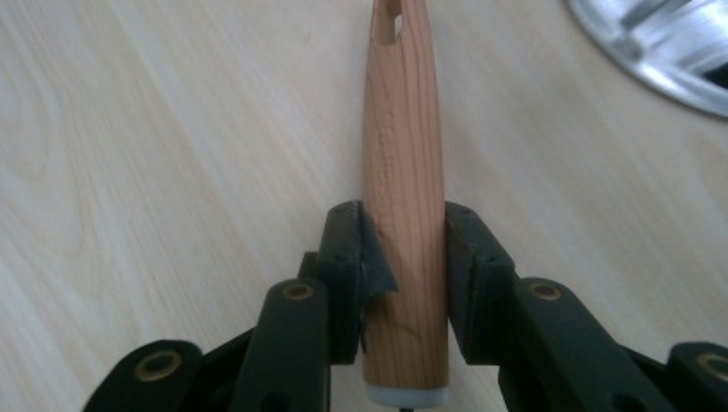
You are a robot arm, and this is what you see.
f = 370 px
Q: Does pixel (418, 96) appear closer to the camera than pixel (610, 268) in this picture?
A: yes
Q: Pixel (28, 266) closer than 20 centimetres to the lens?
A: yes
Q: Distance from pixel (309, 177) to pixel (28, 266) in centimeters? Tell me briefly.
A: About 9.1 centimetres apart.
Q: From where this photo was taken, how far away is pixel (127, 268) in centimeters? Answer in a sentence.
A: I'd say 11.4 centimetres.
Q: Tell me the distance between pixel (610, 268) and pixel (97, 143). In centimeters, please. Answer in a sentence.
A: That's roughly 17.0 centimetres.
